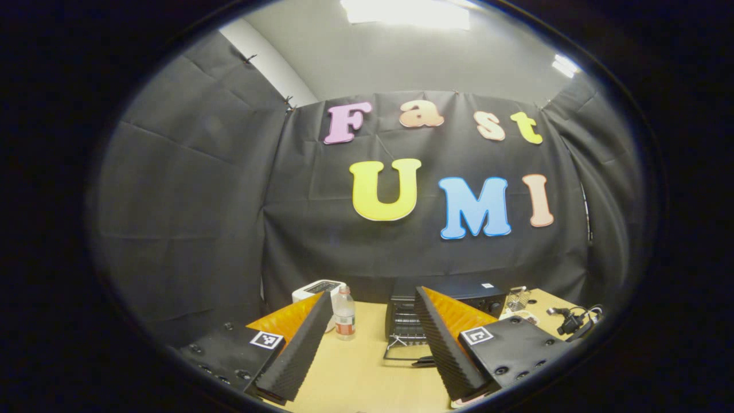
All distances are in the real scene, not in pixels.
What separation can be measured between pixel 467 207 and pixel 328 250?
70.5 centimetres

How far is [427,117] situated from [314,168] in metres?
0.735

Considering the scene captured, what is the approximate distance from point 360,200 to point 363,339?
2.217 feet

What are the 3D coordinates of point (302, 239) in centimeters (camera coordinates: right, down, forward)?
(-33.3, 17.0, 89.4)

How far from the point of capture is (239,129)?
714mm

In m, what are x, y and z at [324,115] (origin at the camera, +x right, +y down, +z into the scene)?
(-0.287, -0.720, 1.054)

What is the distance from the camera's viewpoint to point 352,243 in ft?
2.778

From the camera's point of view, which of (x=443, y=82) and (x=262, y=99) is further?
(x=443, y=82)

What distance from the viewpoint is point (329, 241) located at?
869 mm

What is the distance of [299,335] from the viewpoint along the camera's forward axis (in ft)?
0.244

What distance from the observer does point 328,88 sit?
198.9 centimetres

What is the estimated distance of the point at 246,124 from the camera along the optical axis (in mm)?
757

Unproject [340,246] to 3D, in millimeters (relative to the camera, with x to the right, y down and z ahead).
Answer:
(-125, 195, 855)

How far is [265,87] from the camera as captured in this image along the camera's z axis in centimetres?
83.6

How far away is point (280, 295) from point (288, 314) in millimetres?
974

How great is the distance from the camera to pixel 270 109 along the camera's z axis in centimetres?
93.1

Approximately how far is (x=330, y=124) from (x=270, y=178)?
525mm

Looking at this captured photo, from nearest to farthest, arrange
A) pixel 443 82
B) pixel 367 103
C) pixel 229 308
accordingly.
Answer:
1. pixel 229 308
2. pixel 367 103
3. pixel 443 82

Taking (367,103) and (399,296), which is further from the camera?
(367,103)

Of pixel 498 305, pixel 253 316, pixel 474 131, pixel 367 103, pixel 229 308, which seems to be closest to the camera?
pixel 498 305

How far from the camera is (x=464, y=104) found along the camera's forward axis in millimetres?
864

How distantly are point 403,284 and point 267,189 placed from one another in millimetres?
918

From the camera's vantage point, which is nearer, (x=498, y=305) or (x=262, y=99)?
(x=498, y=305)
